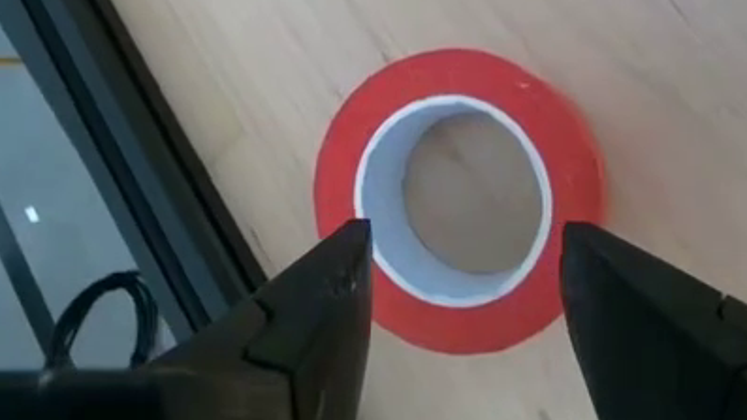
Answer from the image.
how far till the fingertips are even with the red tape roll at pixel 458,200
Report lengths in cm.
about 3.4 cm
